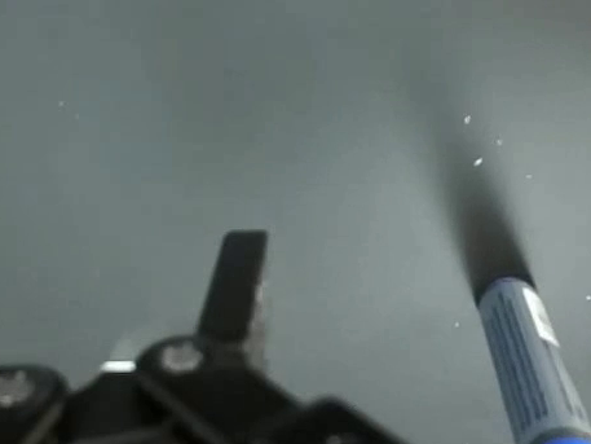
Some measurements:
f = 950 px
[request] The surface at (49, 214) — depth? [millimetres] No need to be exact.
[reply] About 294 mm
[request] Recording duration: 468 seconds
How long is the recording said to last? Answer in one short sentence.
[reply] The recording lasts 468 seconds.
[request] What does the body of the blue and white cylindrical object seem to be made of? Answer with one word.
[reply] Plastic
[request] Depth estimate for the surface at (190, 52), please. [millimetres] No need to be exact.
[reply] About 274 mm
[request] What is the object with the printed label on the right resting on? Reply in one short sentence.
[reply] It is resting on a plain grey surface.
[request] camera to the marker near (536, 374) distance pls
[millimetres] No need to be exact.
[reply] About 229 mm
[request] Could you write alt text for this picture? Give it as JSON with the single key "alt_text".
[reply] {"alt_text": "A black robot gripper over a plain grey surface, with a blue and white marker-like object at the right."}
